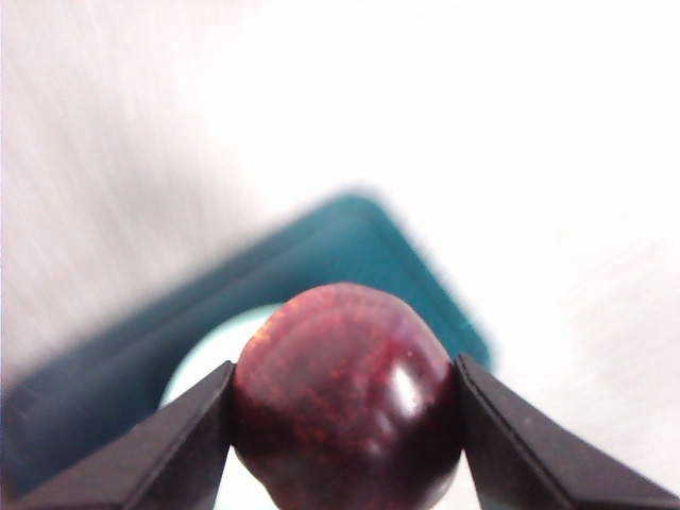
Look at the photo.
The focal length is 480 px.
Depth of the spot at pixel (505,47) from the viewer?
The camera is 39.9 cm from the spot at pixel (505,47).
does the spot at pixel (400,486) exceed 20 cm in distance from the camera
No
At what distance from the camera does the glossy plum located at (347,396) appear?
Around 9.3 cm.
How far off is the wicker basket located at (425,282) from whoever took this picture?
I don't see a wicker basket.
